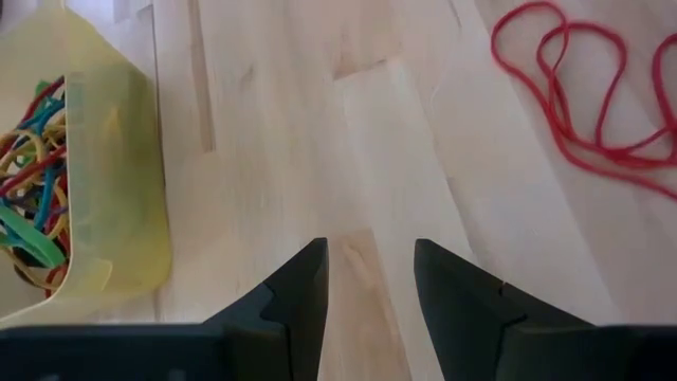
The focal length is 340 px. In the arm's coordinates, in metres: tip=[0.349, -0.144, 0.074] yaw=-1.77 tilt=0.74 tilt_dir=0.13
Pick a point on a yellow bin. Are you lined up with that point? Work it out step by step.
Yellow bin: pixel (55, 47)
Going straight down, the gripper lands at: (400, 275)
Gap right in the picture ≈ -0.220 m
Gap up in the picture ≈ 0.153 m
Picture right, in the arm's axes = (cos(yaw), sin(yaw)) = (cos(-1.77), sin(-1.77)) = (-0.198, -0.980)
Picture up, in the arm's axes = (-sin(yaw), cos(yaw)) = (0.980, -0.198)
Move = gap right · picture right + gap up · picture up = -0.220 · (-0.198, -0.980) + 0.153 · (0.980, -0.198) = (0.194, 0.185) m
New position = tip + move = (0.349, -0.144) + (0.194, 0.185) = (0.543, 0.041) m
Distance to move = √(0.194² + 0.185²) = 0.268 m
Lined up (within 0.02 m)? 0.268 ≥ 0.02, so no
